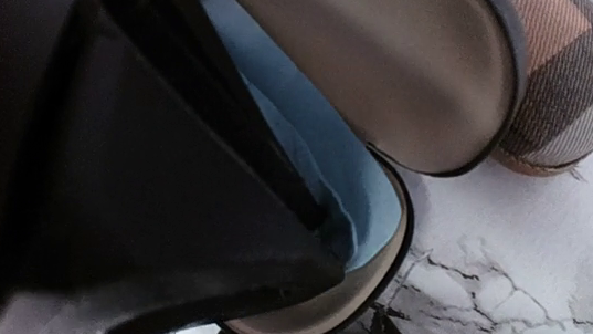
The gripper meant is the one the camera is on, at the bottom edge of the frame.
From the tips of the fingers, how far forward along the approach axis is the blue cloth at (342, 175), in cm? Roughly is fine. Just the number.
2
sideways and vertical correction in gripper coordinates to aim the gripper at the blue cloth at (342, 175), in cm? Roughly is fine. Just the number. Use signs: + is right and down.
[1, -4]
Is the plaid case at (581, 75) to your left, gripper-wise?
Nope
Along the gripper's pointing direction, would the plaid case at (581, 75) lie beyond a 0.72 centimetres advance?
Yep
